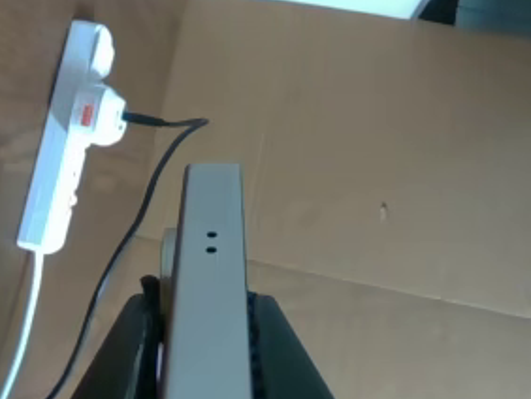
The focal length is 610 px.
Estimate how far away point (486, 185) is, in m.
0.892
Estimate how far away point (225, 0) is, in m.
1.007
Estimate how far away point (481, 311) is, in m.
0.857
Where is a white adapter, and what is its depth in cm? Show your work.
Pixel: (87, 108)
Opposite edges: (54, 250), (108, 31)
Span in pixels = sqrt((108 - 54)^2 + (250 - 31)^2) = 226 px
True span: about 20.7 cm
Depth = focal length * true span / span in pixels = 610 * 20.7 / 226 = 55.9 cm
